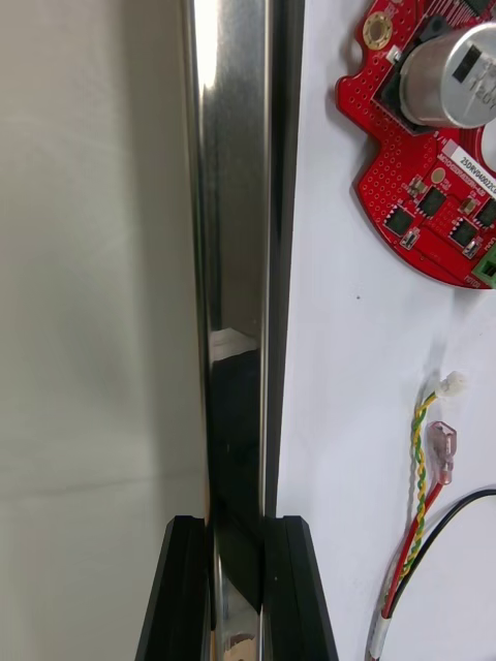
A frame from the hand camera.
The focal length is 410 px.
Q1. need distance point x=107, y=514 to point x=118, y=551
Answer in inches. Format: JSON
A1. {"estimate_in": 0.8}

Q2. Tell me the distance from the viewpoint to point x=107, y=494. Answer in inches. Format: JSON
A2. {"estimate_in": 6.0}

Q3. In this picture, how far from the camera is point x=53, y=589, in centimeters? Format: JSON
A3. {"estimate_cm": 16.3}

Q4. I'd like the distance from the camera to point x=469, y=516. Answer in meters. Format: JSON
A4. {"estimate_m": 0.205}

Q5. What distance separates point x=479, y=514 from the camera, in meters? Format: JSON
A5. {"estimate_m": 0.205}

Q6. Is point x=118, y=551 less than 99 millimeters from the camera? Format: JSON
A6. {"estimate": false}

